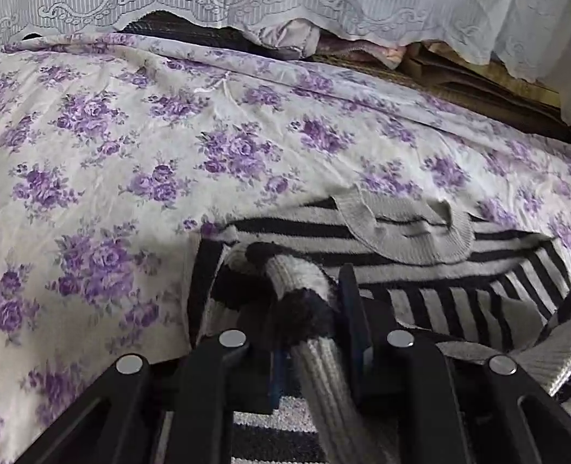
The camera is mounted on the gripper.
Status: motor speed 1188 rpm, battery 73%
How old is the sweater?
I can't tell the sweater's age from a photo.
What distance is there between point (251,86) and the bed at (47,163), in inches?
about 9.1 in
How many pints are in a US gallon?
There are 8 pints in a US gallon.
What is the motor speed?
1188 rpm
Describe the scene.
A black and light grey knitted top lies on pale fabric printed with purple flowers, with black gripper parts reaching in from the bottom of the view. White lacy fabric hangs along the top edge, with some folded cloth or other items partly visible beneath it.
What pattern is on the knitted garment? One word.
Striped
How far is the bed at (47,163) from me, looking through this camera, in inches?
about 9.0 in
State how much farther from the camera point (39,118) is than point (94,250). Answer in inches.
about 1.4 in
